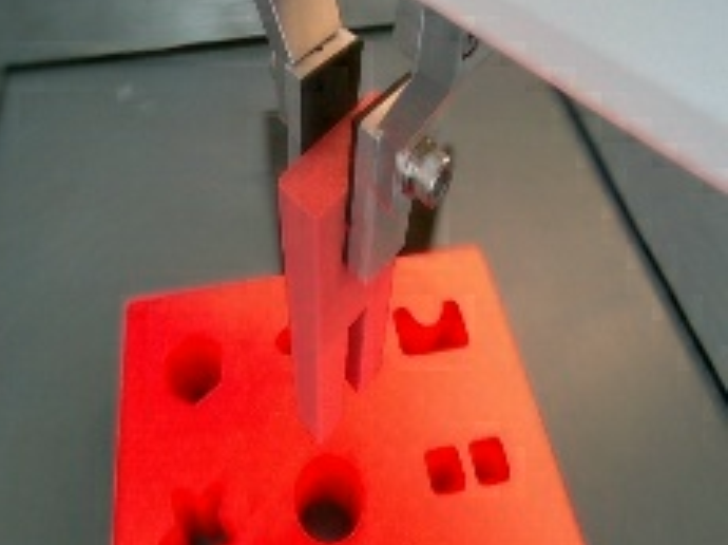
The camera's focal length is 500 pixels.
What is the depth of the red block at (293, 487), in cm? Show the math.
Actual size ≈ 22.6 cm
Opposite edges: (118, 487), (561, 487)
Apparent size = 561 − 118 = 443 px
Distance = focal length × actual size ÷ apparent size = 500 × 22.6 ÷ 443 = 25.5 cm
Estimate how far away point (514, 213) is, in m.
0.41
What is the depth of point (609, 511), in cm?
29.8
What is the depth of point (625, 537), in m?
0.29
